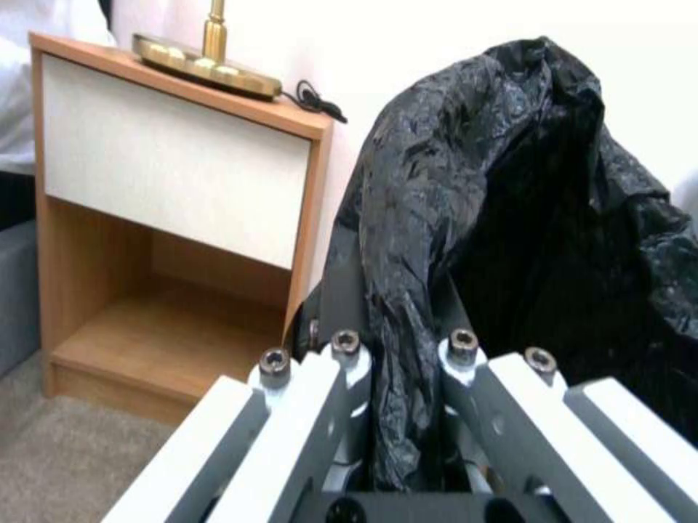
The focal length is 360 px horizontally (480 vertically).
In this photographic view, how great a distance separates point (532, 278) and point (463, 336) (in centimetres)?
13.6

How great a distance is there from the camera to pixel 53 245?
0.54 metres

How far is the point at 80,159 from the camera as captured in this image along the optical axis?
494 mm

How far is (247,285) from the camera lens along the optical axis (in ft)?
2.87

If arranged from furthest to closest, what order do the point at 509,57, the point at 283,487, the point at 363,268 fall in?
the point at 509,57, the point at 363,268, the point at 283,487

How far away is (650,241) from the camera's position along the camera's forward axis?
0.590ft

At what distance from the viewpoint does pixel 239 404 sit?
7.7cm

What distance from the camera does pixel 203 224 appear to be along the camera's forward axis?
0.52 m

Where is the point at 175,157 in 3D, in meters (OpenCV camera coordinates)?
(-0.237, -0.106, 0.489)

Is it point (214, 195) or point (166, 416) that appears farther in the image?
point (166, 416)

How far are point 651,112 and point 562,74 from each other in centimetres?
82.5

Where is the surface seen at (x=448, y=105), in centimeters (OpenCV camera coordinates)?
(3.9, -4.4, 13.6)

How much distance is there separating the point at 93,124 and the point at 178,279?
0.42 meters

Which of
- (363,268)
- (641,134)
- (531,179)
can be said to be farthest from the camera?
(641,134)

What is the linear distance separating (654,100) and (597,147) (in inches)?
31.44

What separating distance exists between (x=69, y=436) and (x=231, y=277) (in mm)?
392

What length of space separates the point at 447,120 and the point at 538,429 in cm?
9.3

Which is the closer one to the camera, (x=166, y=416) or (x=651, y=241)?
(x=651, y=241)

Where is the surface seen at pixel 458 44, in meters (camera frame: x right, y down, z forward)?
(0.234, -0.338, 0.741)

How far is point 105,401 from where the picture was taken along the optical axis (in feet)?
2.02

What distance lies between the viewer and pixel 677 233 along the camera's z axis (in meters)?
0.18

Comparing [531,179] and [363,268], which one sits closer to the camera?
[363,268]

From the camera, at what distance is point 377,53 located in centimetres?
75.3
